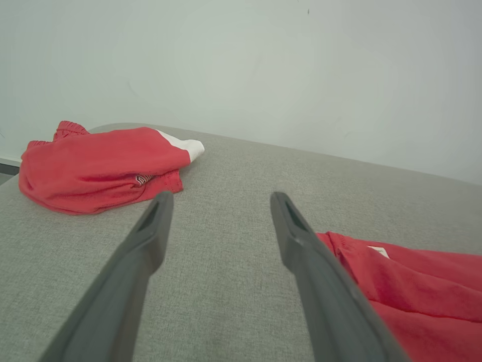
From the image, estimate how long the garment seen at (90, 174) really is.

Roughly 0.189 metres.

